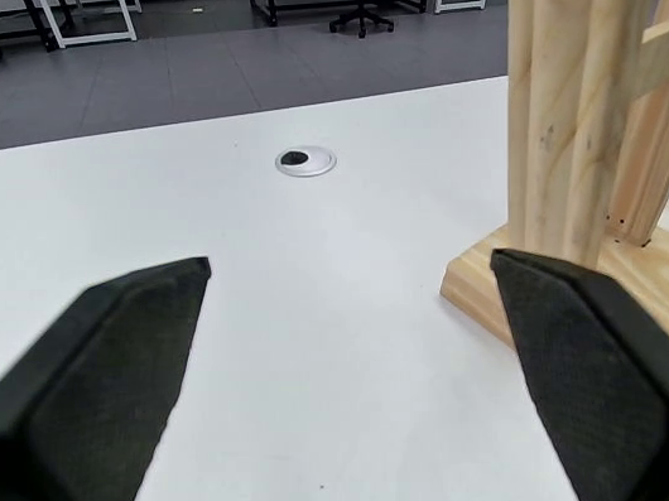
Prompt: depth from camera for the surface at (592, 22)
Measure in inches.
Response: approximately 5 in

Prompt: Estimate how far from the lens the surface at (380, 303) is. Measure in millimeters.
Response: approximately 249 mm

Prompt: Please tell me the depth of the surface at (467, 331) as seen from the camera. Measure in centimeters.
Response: approximately 23 cm

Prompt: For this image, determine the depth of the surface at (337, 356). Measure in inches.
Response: approximately 9 in

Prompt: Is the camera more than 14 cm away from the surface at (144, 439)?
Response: no

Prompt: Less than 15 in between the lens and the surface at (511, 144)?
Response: yes

